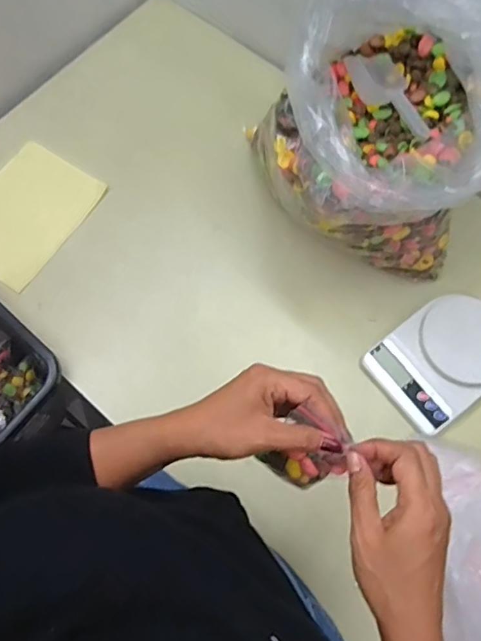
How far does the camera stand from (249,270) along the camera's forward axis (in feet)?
2.41

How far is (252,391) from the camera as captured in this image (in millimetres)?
394

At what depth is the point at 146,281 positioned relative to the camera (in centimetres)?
72.2

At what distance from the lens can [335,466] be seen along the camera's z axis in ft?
1.35

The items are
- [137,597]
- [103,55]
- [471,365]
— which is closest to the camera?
[137,597]

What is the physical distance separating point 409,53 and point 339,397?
445mm

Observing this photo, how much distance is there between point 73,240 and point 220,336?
265 millimetres

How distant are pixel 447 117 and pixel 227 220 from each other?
31.9 cm

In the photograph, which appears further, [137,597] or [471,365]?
[471,365]

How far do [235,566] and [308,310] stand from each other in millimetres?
464

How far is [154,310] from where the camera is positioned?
28.14 inches

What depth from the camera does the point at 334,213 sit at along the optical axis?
1.767 feet

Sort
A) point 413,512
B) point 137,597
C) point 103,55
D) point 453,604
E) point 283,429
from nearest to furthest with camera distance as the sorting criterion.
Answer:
1. point 137,597
2. point 413,512
3. point 283,429
4. point 453,604
5. point 103,55

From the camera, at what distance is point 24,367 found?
0.84m

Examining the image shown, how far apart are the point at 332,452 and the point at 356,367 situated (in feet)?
0.98

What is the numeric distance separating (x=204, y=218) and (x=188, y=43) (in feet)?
1.45

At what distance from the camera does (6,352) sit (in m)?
0.85

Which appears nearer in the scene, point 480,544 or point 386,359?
point 480,544

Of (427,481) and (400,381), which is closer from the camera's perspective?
(427,481)

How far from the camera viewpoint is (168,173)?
31.36 inches

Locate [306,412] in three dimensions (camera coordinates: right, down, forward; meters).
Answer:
(0.051, 0.071, 0.401)

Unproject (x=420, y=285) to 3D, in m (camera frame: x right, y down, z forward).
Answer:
(0.251, -0.051, 0.722)

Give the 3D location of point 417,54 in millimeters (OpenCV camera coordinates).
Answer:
(217, -329, 625)
